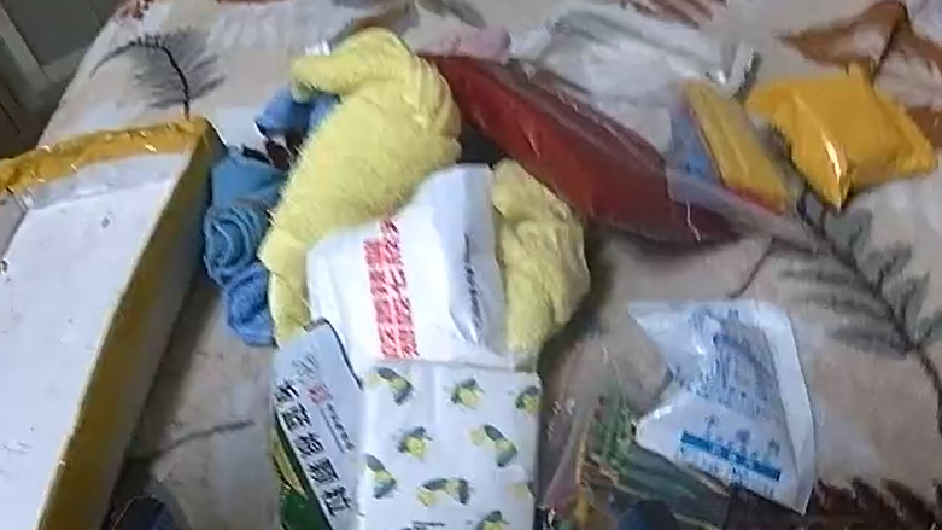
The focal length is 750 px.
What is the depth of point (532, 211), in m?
0.274
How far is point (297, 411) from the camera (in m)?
0.246
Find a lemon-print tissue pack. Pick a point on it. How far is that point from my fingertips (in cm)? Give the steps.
Where the fingertips would meet: pixel (404, 517), depth ≈ 12.9 cm
Lemon-print tissue pack: pixel (449, 487), depth ≈ 20.7 cm
Forward = object depth − fingertip depth = 20.7 − 12.9 = 7.8 cm
Right of the fingertips ≈ 1.3 cm
Down from the fingertips ≈ 1.3 cm
Straight-line distance = √(forward² + right² + down²) = √(7.8² + 1.3² + 1.3²) = 8.0 cm
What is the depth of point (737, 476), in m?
0.208
